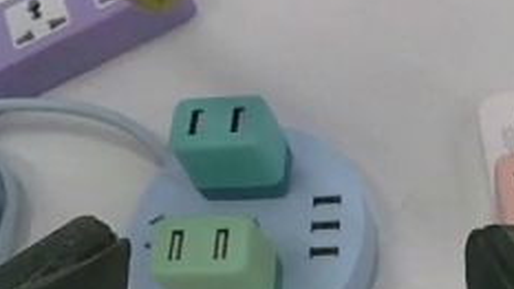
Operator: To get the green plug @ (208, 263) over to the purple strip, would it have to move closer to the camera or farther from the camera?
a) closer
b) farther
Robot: b) farther
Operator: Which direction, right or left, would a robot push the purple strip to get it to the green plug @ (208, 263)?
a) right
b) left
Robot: a) right
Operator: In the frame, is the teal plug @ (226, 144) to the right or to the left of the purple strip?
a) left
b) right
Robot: b) right
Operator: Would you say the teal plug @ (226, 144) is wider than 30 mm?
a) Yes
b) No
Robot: a) Yes
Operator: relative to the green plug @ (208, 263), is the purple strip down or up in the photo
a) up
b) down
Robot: a) up
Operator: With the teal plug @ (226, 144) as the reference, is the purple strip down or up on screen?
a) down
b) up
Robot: b) up
